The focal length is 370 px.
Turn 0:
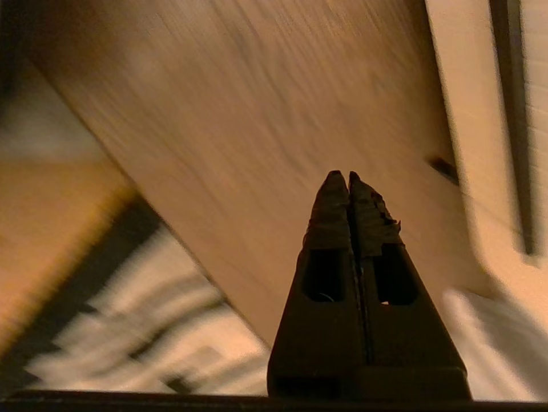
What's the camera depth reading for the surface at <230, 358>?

In camera coordinates, the surface at <230, 358> has a depth of 0.768 m.

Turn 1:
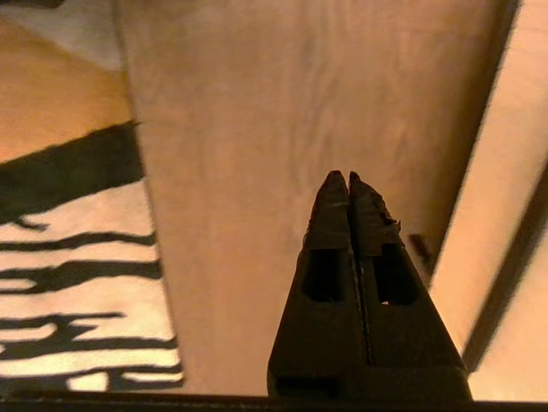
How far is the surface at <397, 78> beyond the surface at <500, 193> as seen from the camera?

The offset in depth of the surface at <397, 78> relative to the surface at <500, 193> is 0.133 m.

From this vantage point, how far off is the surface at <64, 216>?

In camera coordinates, the surface at <64, 216> has a depth of 0.603 m.

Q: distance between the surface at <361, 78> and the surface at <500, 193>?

The vector from the surface at <361, 78> to the surface at <500, 193> has a length of 0.247 m.

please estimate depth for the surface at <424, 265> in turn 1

The z-distance from the camera to the surface at <424, 265> in turn 1 is 0.643 m.

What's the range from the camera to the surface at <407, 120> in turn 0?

The range from the camera to the surface at <407, 120> in turn 0 is 0.595 m.

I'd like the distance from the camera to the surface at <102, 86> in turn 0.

The surface at <102, 86> in turn 0 lies at roughly 0.505 m from the camera.

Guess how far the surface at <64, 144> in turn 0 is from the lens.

The surface at <64, 144> in turn 0 appears at a camera distance of 0.530 m.

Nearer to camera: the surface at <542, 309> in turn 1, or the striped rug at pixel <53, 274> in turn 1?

Between the surface at <542, 309> in turn 1 and the striped rug at pixel <53, 274> in turn 1, the one more in the foreground is the surface at <542, 309> in turn 1.

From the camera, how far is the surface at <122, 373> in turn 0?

The z-distance from the camera to the surface at <122, 373> in turn 0 is 0.728 m.

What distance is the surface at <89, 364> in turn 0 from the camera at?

The surface at <89, 364> in turn 0 has a depth from the camera of 0.703 m.

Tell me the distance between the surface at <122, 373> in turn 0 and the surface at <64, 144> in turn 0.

The actual distance between the surface at <122, 373> in turn 0 and the surface at <64, 144> in turn 0 is close to 0.448 m.

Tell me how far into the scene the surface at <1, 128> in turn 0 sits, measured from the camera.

Measured from the camera, the surface at <1, 128> in turn 0 is 0.508 m away.

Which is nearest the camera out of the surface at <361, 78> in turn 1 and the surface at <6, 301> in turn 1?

Between the surface at <361, 78> in turn 1 and the surface at <6, 301> in turn 1, the one closer to the camera is the surface at <361, 78> in turn 1.

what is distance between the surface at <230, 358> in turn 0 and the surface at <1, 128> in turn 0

The straight-line distance between the surface at <230, 358> in turn 0 and the surface at <1, 128> in turn 0 is 0.553 m.

